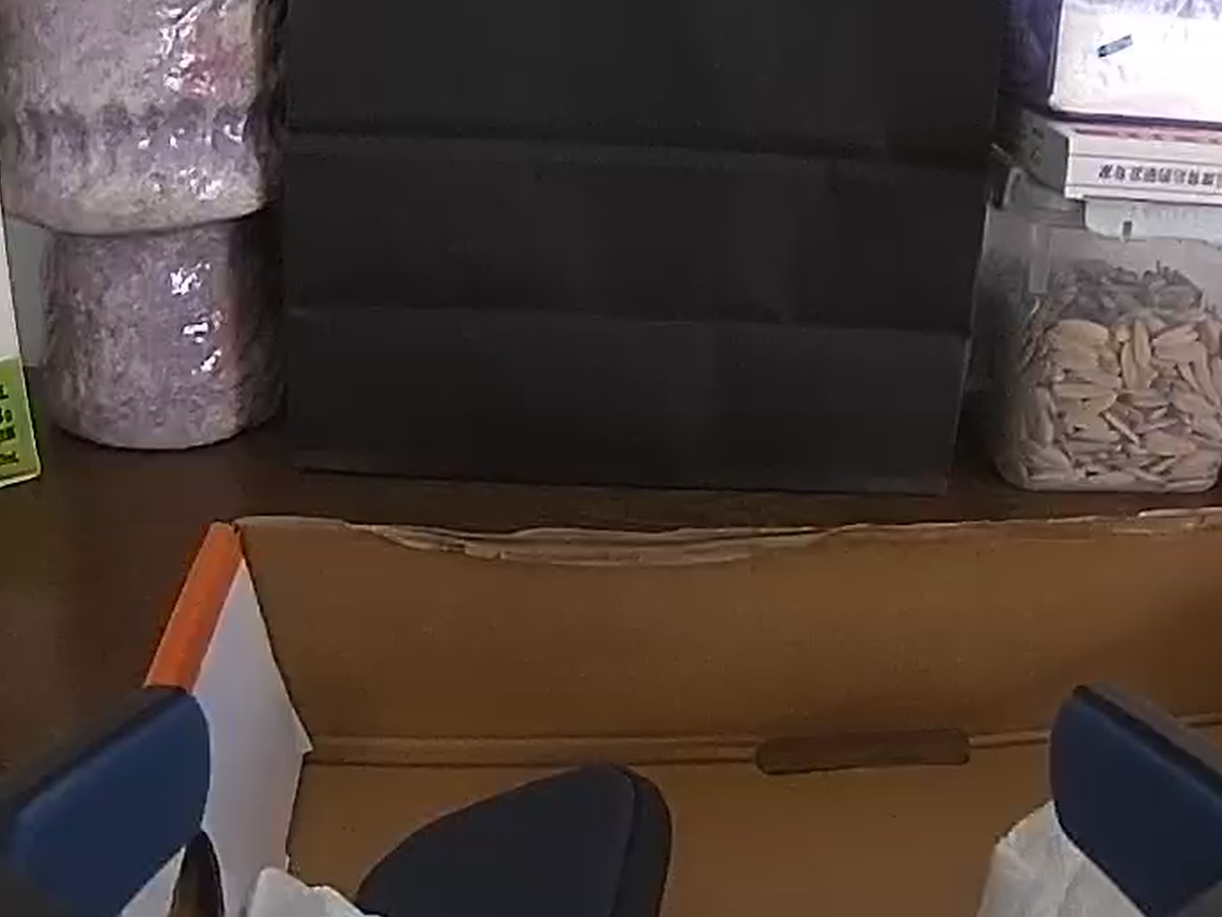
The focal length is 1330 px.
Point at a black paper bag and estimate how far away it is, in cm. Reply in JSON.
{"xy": [641, 38], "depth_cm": 45.6}
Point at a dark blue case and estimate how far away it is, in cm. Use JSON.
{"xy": [534, 889], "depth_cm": 22.7}
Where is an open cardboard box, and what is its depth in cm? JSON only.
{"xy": [818, 605], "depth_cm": 32.8}
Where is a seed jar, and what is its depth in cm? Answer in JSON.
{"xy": [1128, 357], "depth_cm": 48.2}
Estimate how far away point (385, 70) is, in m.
0.46
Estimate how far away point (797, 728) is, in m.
0.34
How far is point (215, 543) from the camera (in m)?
0.29
